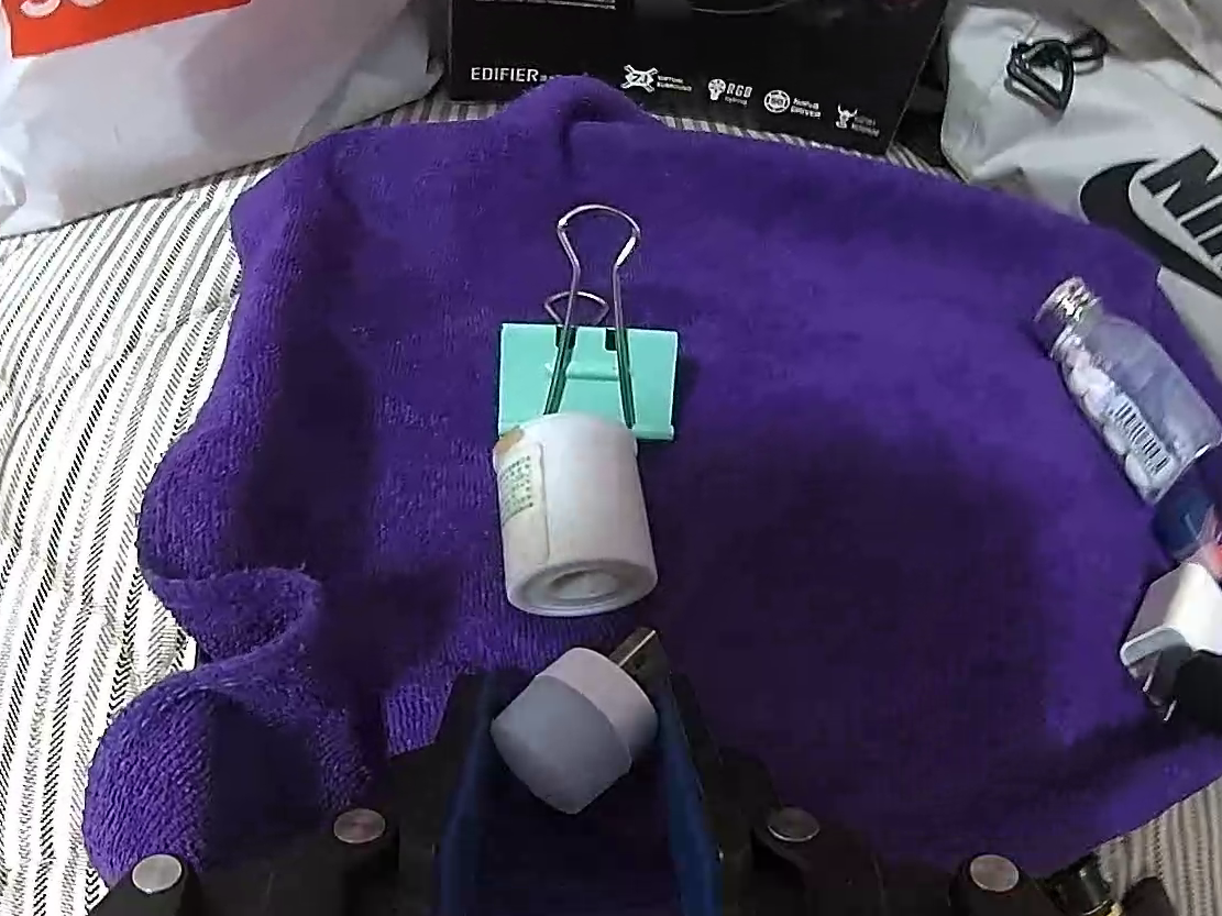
> If a fog effect that thickens with distance were added to this image, which of the teal binder clip or the grey plug adapter would stay more clearly visible?
the grey plug adapter
> Suppose a lens blur is added that grows stronger with distance from the camera. Which of the teal binder clip or the grey plug adapter would be less blurred?
the grey plug adapter
> Would the teal binder clip have a smaller row number than the grey plug adapter in an image array where row 0 is the top?
yes
> If the photo were flipped upside down, which of the teal binder clip or the grey plug adapter would end up nearer the bottom edge?
the teal binder clip
